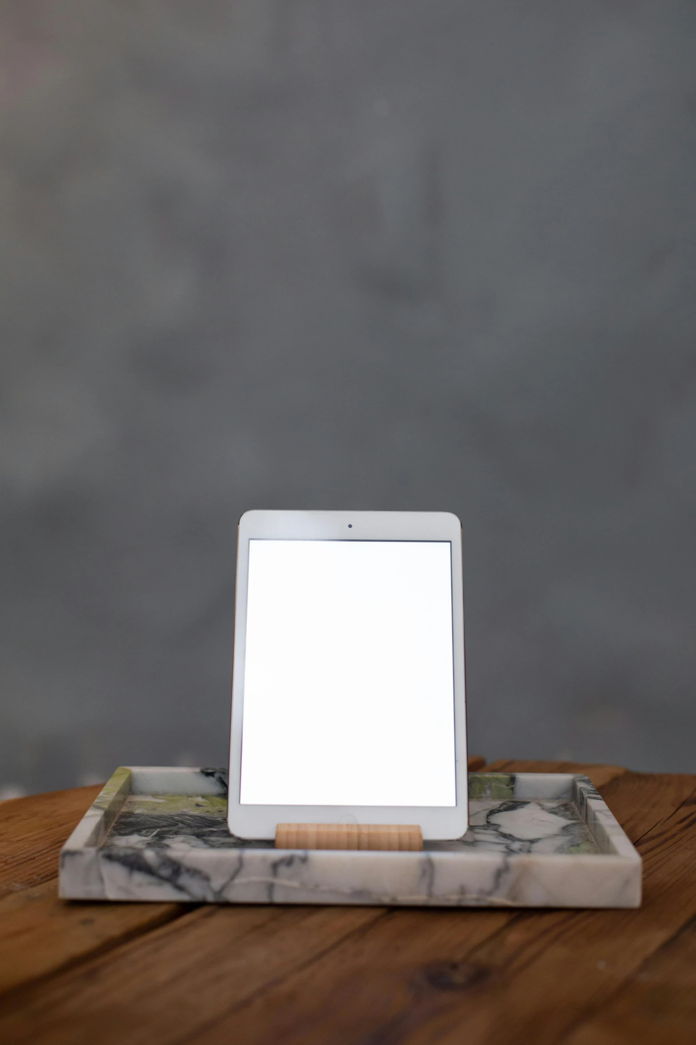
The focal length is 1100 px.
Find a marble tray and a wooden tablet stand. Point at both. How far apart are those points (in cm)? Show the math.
Marble tray: pixel (469, 870), depth ≈ 60.5 cm
Wooden tablet stand: pixel (350, 836), depth ≈ 63.8 cm
Difference across the image ≈ 6.6 cm
Depth difference = 63.8 - 60.5 = 3.3 cm
Straight-line distance = sqrt(difference across the image^2 + depth difference^2) = sqrt(6.6^2 + 3.3^2) = 7.4 cm
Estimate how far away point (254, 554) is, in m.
0.716
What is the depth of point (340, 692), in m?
0.692
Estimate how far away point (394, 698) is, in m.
0.693
